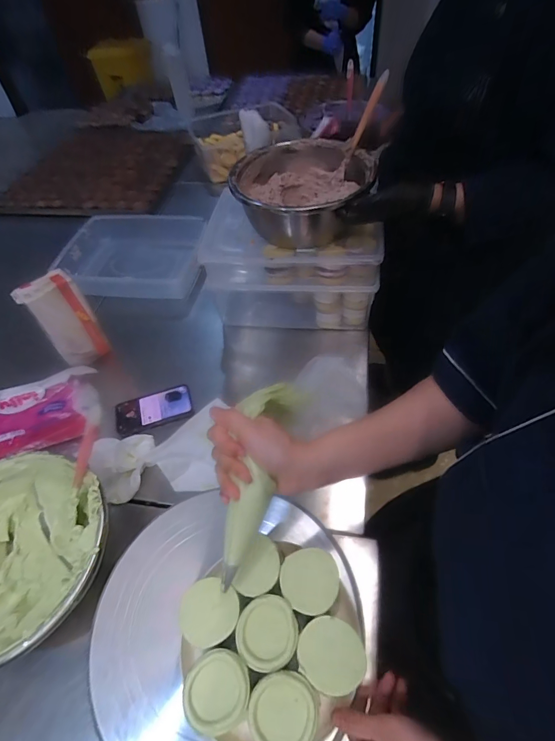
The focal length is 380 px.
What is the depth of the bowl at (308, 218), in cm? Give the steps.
Edges: (228, 180), (375, 180)
Physical size parallel to the image plane ≈ 28.3 cm
Size in pixels = 375 - 228 = 147 px
Depth = focal length · physical size / size in pixels = 380 · 28.3 / 147 = 73.2 cm
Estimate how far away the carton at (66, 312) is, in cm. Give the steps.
Edges: (34, 279), (99, 358)
Physical size parallel to the image plane ≈ 20.8 cm
Size in pixels = √((99 - 34)² + (358 - 279)²) = 102 px
Depth = focal length · physical size / size in pixels = 380 · 20.8 / 102 = 77.5 cm
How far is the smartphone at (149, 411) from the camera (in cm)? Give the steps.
Edges: (115, 422), (191, 400)
Physical size parallel to the image plane ≈ 15.5 cm
Size in pixels = √((191 - 115)² + (422 - 400)²) = 79 px
Depth = focal length · physical size / size in pixels = 380 · 15.5 / 79 = 74.6 cm
